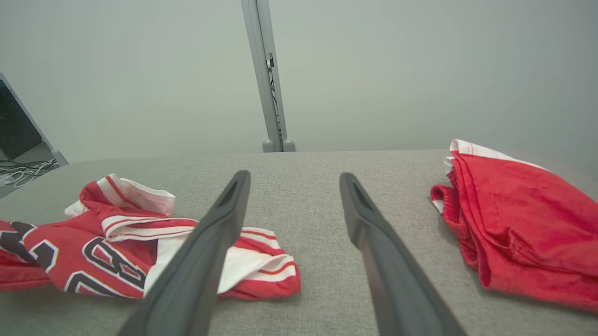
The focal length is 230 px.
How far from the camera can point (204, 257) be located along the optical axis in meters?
0.065

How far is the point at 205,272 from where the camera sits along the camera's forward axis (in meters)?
0.062

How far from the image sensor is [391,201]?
0.280m

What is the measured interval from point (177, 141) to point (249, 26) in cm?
47.5

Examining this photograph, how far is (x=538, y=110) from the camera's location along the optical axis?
55.8cm

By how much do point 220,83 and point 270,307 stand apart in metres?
0.636

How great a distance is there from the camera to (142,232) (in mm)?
202

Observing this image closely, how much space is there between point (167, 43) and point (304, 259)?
0.703 m

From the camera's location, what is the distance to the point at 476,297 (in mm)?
177

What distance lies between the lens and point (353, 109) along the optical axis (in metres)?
0.647

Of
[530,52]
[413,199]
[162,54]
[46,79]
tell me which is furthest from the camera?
[46,79]

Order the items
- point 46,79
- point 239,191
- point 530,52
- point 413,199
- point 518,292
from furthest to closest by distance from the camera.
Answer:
1. point 46,79
2. point 530,52
3. point 413,199
4. point 518,292
5. point 239,191

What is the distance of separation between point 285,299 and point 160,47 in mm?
740

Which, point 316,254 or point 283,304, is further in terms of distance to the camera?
point 316,254

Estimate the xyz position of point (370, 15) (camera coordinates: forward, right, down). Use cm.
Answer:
(51.6, 16.9, -34.7)

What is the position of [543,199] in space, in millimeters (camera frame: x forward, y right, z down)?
(211, 243, 35)

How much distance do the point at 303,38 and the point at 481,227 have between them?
1.795 ft

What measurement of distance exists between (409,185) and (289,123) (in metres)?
0.469

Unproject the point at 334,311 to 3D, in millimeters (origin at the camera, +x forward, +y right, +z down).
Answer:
(183, 31, 120)

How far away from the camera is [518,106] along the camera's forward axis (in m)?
0.563

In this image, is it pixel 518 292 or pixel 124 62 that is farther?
pixel 124 62

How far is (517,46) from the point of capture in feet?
1.621

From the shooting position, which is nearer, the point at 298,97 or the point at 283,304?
the point at 283,304
